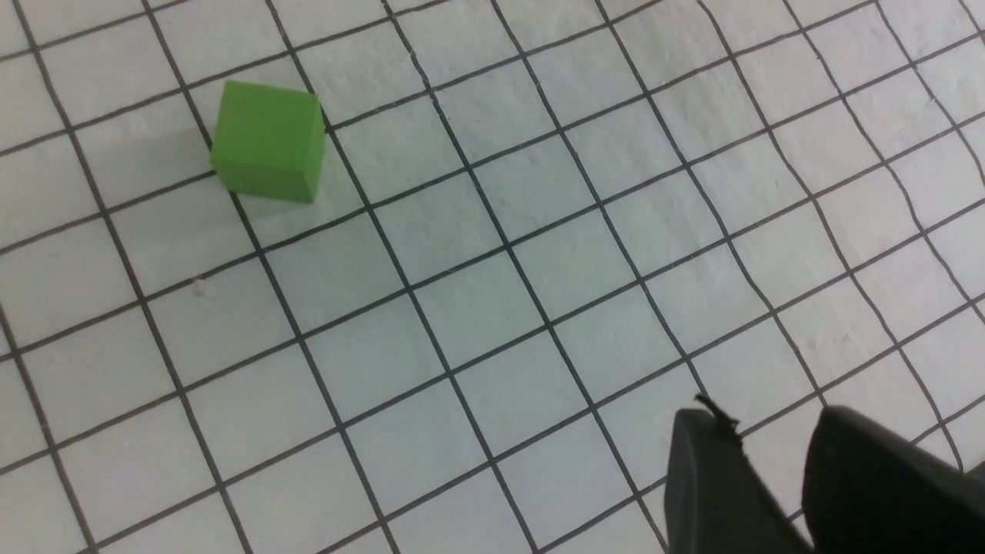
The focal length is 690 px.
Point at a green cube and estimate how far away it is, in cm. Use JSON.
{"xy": [268, 145], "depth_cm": 26.4}
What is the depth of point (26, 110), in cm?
28.4
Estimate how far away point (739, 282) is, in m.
0.329
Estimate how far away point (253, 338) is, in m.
0.283
